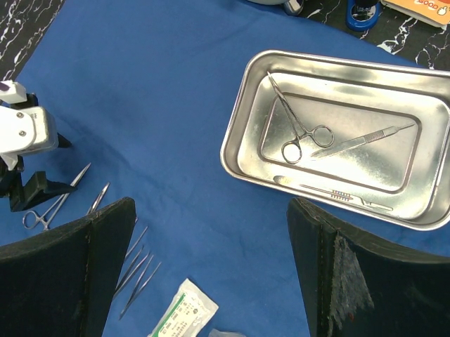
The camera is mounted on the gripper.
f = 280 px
1. Say whether the scissors at pixel [292, 117] is left of the gripper. Return a boolean.
false
2. Would the tray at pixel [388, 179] remain out ahead of the end effector after it moves 6 in forward? Return a boolean.
false
3. My fingers vs the tray: how far apart, left to right? (in inches) Use a full sentence.
The lateral offset of the tray from the gripper fingertips is 7.6 in right.
4. How much further along its pointing direction must the tool tip go to reach the level of the scissors at pixel [292, 117]? (in inches) Use a full sentence.
The gripper's remaining advance to be level with the scissors at pixel [292, 117] is 7.6 in.
5. Do we move right or left to line up with the blue cloth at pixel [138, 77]? Use a full sentence.
The blue cloth is positioned to the gripper's left.
